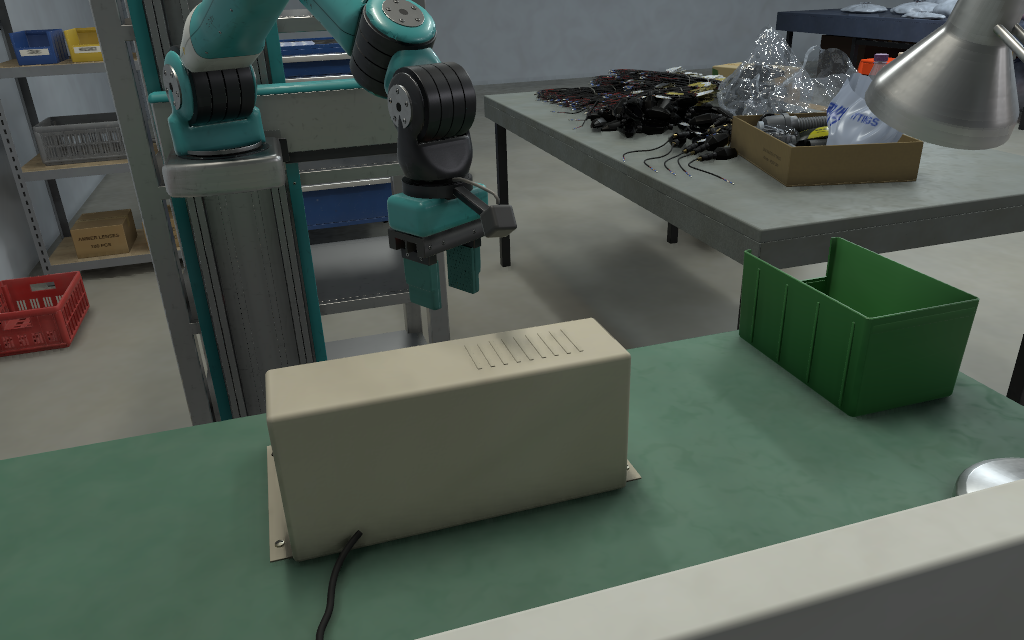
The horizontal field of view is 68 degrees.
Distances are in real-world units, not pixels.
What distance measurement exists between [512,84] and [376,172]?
8.310 meters

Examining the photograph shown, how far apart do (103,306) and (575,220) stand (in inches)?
91.24

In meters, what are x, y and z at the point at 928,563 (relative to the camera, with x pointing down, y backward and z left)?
(0.118, -0.365, -0.201)

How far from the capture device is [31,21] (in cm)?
426.9

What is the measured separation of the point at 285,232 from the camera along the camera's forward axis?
1369mm

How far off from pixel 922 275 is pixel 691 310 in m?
2.086

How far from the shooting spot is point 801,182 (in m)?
1.736

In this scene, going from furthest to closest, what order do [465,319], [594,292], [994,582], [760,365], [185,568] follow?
[594,292] → [465,319] → [760,365] → [185,568] → [994,582]

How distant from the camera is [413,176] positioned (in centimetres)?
71.7

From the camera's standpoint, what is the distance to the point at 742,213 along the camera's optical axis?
156.4cm

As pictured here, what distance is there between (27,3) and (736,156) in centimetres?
422.2

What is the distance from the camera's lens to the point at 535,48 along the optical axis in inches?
368.40

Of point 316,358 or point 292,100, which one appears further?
point 316,358

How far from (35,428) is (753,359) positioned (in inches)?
88.60

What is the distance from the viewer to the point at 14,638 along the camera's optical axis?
59.6 cm

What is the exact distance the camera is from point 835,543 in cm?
37.9

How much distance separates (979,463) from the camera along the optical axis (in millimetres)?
737

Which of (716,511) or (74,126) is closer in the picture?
(716,511)

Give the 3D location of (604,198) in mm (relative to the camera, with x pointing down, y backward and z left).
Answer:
(-722, -4483, -550)

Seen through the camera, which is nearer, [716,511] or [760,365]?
[716,511]

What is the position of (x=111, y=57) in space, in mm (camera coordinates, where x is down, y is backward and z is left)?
(-420, -1205, 640)

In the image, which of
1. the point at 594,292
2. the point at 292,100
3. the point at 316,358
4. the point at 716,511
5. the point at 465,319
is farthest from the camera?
the point at 594,292

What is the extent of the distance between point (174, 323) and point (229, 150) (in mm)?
437
